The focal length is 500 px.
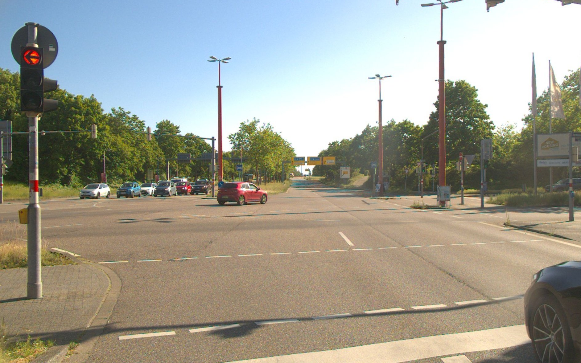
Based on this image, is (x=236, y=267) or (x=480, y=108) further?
(x=480, y=108)

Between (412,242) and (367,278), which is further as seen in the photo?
(412,242)

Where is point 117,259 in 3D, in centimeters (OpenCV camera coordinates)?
(-352, 151, 1020)

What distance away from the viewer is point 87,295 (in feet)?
22.8

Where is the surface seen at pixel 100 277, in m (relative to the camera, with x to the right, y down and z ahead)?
(-3.12, 1.51, 8.23)

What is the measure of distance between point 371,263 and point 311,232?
5.70m

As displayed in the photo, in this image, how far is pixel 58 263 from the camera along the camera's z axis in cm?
953

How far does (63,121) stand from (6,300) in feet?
203

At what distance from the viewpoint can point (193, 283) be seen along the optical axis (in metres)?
7.75

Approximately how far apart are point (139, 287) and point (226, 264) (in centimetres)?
230

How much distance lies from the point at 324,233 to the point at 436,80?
20430 mm

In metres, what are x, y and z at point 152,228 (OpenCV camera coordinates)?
(-4.51, 1.47, 16.36)

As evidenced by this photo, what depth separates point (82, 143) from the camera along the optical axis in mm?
63570

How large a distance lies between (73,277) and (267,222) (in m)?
10.9

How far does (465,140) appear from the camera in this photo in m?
68.0

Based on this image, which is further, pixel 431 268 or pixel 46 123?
pixel 46 123

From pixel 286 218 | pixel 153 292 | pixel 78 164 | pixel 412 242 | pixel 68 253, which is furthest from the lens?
pixel 78 164

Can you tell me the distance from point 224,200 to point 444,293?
2489 centimetres

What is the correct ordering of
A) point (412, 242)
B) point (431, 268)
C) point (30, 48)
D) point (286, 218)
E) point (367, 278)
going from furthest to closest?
point (286, 218) → point (412, 242) → point (431, 268) → point (367, 278) → point (30, 48)

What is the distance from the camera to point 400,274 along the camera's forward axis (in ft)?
27.9

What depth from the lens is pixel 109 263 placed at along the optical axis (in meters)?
9.67

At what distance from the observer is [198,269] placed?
894cm

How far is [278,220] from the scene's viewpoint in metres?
19.7
